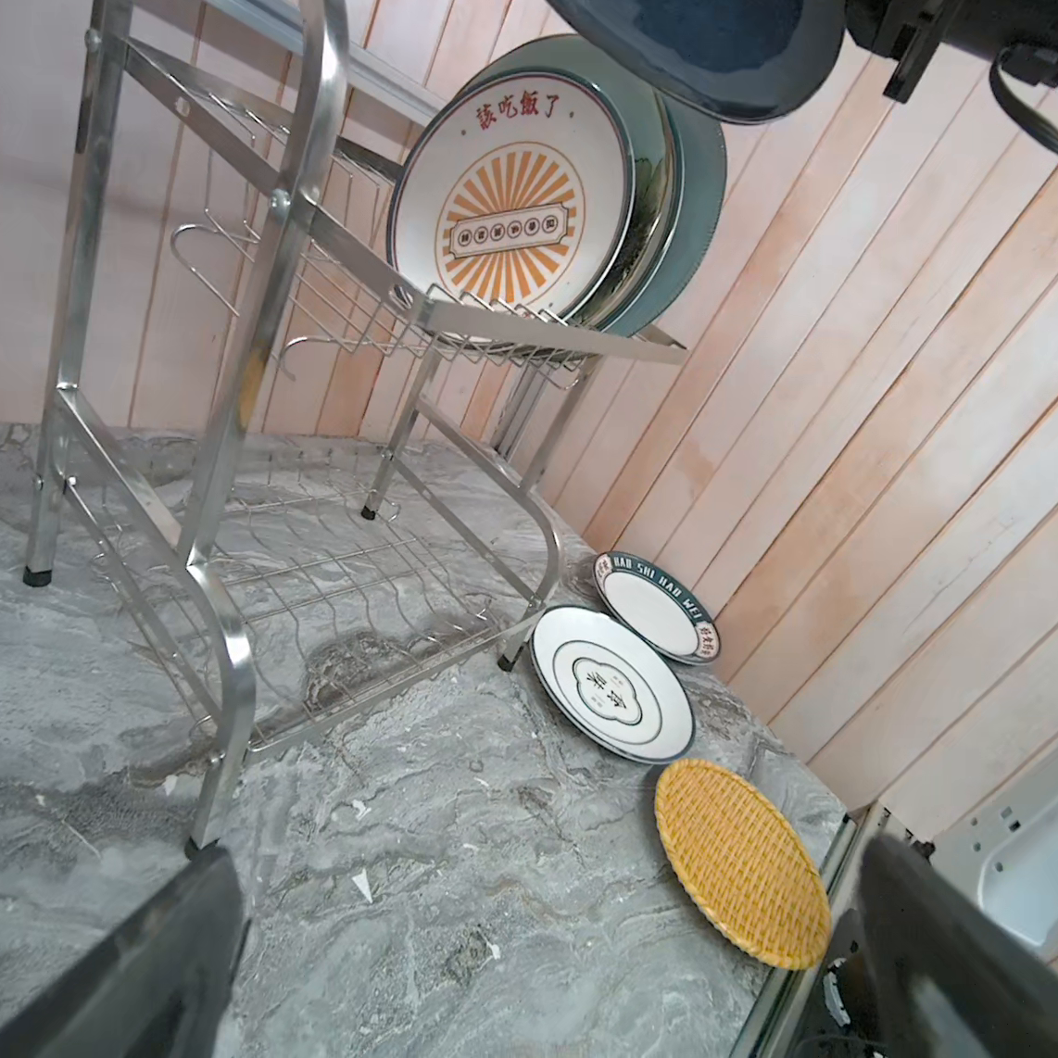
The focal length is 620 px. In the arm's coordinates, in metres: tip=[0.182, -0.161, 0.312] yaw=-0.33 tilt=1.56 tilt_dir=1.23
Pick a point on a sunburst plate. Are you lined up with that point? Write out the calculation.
Sunburst plate: at (513, 197)
Spot straight below the gripper: below the image
Error right in the image ≈ -0.049 m
Error up in the image ≈ 0.410 m
Image right, in the arm's axes = (cos(yaw), sin(yaw)) = (cos(-0.33), sin(-0.33)) = (0.946, -0.324)
Image up, in the arm's axes = (-sin(yaw), cos(yaw)) = (0.324, 0.946)
Move = error right · image right + error up · image up = -0.049 · (0.946, -0.324) + 0.410 · (0.324, 0.946) = (0.086, 0.404) m
Target = tip + move = (0.182, -0.161) + (0.086, 0.404) = (0.268, 0.243) m
Distance to move = √(0.086² + 0.404²) = 0.413 m
Lined up (within 0.02 m)? 0.413 ≥ 0.02, so no
